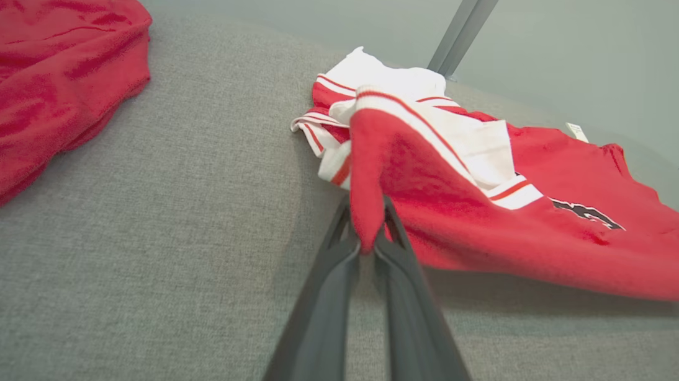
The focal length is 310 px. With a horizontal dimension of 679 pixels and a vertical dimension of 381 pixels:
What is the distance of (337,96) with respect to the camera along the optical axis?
270mm

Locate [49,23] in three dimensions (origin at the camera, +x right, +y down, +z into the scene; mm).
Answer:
(-193, -112, 198)

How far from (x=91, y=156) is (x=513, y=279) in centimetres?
29.1

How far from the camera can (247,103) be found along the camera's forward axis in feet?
0.816

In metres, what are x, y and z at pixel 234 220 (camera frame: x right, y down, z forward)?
(-0.063, 0.018, 0.184)

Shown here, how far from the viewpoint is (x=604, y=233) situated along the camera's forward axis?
0.226 metres

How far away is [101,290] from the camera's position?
0.483ft

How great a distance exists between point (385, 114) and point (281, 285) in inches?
4.46

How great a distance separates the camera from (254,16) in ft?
1.992

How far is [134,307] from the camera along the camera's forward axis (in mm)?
147

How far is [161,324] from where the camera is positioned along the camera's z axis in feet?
0.478

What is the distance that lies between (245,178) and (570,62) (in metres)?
0.837

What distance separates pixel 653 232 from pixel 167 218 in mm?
418

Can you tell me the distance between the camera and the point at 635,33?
618 mm

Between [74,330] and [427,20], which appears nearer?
[74,330]

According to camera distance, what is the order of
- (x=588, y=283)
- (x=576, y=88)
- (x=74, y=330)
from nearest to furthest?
(x=74, y=330), (x=588, y=283), (x=576, y=88)

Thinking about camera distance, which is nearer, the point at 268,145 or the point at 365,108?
the point at 365,108

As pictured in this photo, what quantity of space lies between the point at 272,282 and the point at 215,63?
0.209 m

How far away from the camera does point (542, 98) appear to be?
0.759 m

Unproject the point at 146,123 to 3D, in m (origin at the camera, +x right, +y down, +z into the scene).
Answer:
(-0.133, -0.046, 0.211)

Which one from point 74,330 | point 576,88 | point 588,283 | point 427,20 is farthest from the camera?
point 576,88

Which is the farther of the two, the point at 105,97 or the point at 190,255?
the point at 105,97

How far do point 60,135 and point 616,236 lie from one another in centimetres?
38.9
